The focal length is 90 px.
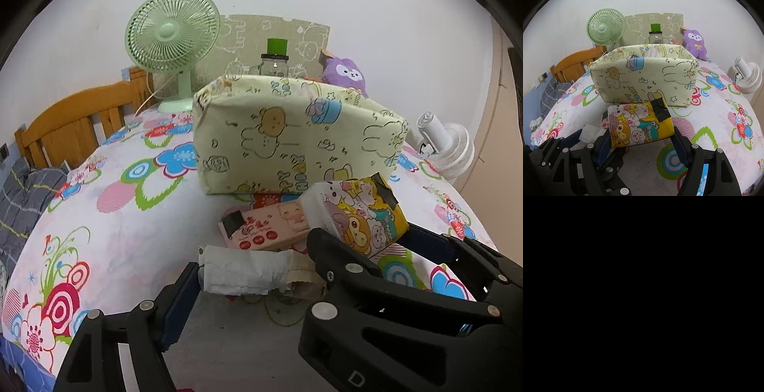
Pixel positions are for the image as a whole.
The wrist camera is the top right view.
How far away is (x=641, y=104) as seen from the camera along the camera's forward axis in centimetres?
11.3

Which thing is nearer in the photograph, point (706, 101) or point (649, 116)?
point (649, 116)

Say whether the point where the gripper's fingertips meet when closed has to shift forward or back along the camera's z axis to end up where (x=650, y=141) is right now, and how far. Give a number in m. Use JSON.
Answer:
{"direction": "back", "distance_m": 0.033}

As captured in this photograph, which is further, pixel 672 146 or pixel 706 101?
pixel 706 101

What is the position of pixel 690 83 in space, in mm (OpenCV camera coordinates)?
(77, -32, 133)

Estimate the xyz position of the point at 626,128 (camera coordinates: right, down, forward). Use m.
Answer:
(-0.018, 0.027, 0.098)

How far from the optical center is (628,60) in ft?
0.414

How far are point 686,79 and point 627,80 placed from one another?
95mm

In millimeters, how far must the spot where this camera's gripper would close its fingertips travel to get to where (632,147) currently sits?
35

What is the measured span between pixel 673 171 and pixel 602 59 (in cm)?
25.1

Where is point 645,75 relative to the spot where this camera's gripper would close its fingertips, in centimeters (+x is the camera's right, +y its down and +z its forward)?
(0.3, -8.0, 1.0)

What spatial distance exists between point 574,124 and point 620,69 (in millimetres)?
168

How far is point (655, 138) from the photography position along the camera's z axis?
0.316 feet

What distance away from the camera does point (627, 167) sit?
0.107 meters

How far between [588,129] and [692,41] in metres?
0.584

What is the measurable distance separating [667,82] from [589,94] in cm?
23.1

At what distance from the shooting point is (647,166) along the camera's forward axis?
10.7cm

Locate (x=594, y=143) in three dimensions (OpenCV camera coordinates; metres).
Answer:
(-0.047, 0.039, 0.076)

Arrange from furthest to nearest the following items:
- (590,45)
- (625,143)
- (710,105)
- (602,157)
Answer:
(590,45), (710,105), (625,143), (602,157)

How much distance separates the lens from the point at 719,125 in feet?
0.423

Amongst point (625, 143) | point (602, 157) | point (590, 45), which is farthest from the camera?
point (590, 45)

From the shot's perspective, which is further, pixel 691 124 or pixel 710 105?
pixel 710 105

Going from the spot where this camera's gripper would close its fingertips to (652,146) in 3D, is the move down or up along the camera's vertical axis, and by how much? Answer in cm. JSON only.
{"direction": "down", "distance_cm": 2.8}

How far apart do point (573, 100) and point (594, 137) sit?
0.209m

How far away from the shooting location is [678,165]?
10.0 centimetres

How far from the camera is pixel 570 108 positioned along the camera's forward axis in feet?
0.717

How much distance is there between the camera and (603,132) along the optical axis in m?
0.129
